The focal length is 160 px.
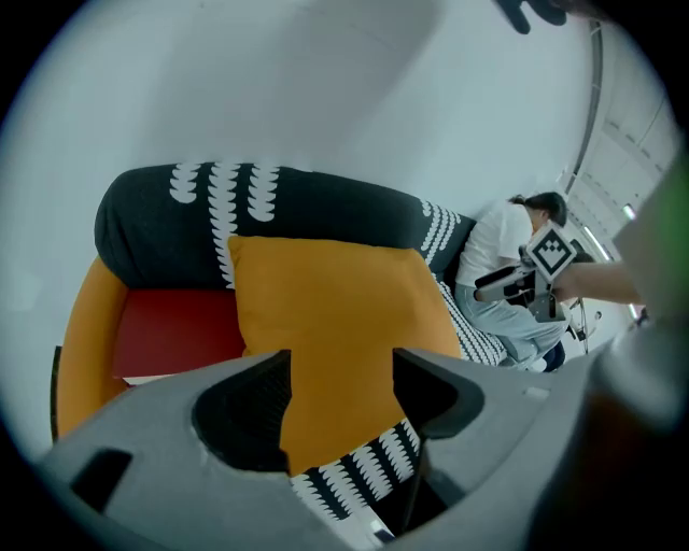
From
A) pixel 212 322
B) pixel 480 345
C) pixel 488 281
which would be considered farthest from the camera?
pixel 480 345

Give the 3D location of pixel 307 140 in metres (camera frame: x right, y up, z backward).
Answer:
(-0.071, 0.248, -0.251)

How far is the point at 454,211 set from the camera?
0.594 m

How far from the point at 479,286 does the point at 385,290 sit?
21.0cm

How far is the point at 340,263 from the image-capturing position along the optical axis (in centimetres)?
29.0

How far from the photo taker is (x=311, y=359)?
0.195 meters

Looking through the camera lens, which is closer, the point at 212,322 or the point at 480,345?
the point at 212,322

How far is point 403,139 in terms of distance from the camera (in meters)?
0.307

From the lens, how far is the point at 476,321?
609 millimetres

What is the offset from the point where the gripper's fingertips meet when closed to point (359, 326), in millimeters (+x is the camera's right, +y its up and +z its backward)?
(14, -32, -134)

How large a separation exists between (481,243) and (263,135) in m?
0.865

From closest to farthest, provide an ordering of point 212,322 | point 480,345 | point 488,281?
point 212,322 < point 488,281 < point 480,345

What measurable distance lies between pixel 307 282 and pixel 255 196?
0.172 m

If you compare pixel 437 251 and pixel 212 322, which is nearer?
pixel 212 322

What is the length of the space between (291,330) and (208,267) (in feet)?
0.666

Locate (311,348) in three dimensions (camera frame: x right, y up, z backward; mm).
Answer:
(-45, -102, -203)

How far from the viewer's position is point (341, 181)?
12.69 inches

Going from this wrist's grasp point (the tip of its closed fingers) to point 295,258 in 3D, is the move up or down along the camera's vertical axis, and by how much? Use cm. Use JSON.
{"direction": "up", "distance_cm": 7.5}

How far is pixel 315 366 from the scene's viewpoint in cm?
19.3

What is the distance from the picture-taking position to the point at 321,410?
17.2cm

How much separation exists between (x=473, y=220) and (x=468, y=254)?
0.208 meters

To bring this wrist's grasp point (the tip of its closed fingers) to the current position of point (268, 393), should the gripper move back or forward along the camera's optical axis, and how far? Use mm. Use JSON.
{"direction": "back", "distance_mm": 45}

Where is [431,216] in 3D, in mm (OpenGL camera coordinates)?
(287, 185, -490)

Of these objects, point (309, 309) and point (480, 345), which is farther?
point (480, 345)

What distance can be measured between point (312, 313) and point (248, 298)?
0.097 metres

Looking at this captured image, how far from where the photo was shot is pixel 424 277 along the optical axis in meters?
0.406

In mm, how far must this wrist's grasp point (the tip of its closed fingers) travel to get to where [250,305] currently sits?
174
